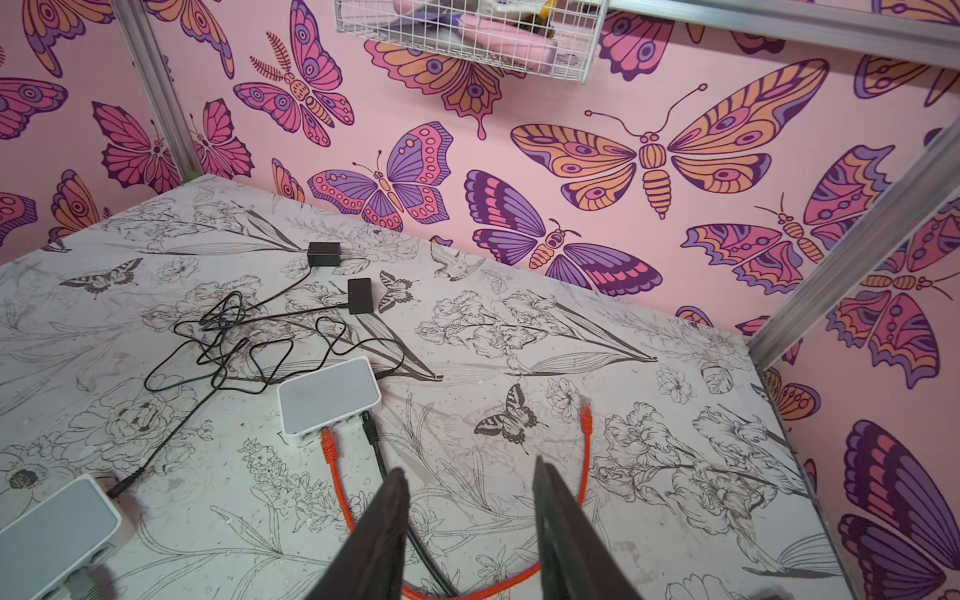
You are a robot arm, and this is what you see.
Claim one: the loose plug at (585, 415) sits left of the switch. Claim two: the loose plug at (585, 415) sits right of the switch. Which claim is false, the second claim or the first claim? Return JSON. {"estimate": "the first claim"}
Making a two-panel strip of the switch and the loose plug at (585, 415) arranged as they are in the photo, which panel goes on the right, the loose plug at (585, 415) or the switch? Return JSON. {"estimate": "the loose plug"}
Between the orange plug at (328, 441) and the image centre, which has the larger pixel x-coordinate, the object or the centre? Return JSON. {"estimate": "the centre"}
